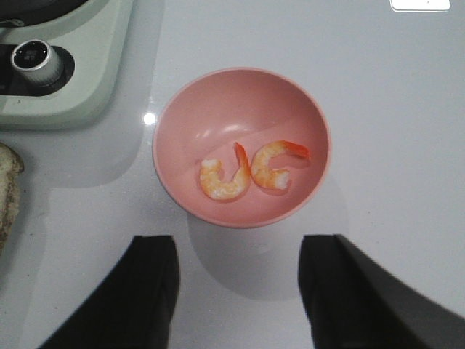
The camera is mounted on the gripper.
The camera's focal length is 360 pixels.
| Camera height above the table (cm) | 30.3 |
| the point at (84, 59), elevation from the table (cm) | 6.0 |
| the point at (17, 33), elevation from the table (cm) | 6.2 |
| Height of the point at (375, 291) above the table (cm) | 21.8 |
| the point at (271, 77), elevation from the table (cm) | 5.7 |
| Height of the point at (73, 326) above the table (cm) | 22.2 |
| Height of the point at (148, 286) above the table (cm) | 21.2 |
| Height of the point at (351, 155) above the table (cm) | 0.0 |
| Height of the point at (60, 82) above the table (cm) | 6.1 |
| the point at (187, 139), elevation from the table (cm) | 2.5 |
